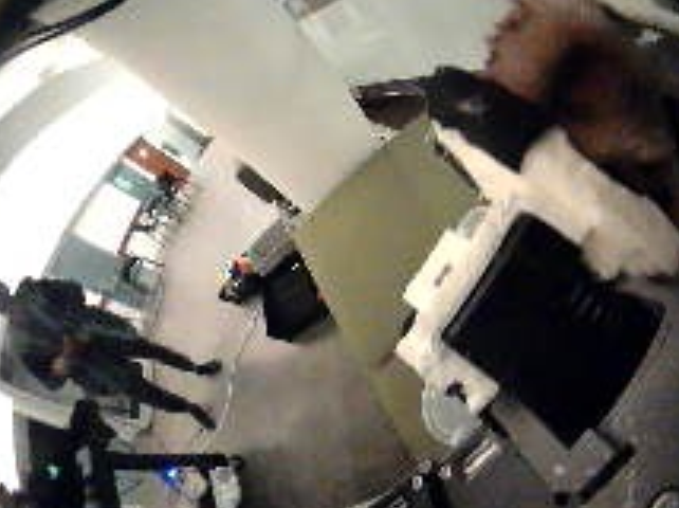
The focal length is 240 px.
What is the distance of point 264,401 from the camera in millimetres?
1185

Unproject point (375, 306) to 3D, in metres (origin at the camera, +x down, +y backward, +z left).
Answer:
(0.121, -0.544, -0.085)

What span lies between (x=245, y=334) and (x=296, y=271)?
2.118ft

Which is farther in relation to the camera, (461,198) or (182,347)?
(182,347)

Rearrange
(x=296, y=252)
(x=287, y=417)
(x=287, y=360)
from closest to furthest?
(x=287, y=417)
(x=287, y=360)
(x=296, y=252)

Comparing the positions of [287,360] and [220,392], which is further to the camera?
[220,392]

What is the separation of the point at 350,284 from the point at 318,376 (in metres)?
0.698

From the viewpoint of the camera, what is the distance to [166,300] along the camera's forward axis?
323.6cm

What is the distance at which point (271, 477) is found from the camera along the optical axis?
35.82 inches

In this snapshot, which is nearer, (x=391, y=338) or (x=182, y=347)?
(x=391, y=338)

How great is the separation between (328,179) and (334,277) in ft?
2.006

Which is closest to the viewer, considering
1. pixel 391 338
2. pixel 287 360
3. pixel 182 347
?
pixel 391 338

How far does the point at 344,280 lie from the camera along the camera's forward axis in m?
0.638

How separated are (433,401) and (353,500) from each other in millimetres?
950

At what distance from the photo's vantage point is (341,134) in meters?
0.991

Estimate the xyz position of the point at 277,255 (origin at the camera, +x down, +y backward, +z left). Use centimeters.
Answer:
(0.3, -144.4, 37.6)

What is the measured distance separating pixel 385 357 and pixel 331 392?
2.227 ft

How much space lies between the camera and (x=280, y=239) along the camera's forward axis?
148.8cm

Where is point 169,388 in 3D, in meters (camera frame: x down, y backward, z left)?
(1.352, -2.003, 1.886)

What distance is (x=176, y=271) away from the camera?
3503mm

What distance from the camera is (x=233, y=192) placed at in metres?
3.340

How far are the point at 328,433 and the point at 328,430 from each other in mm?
15

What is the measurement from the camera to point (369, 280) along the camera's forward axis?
23.16 inches
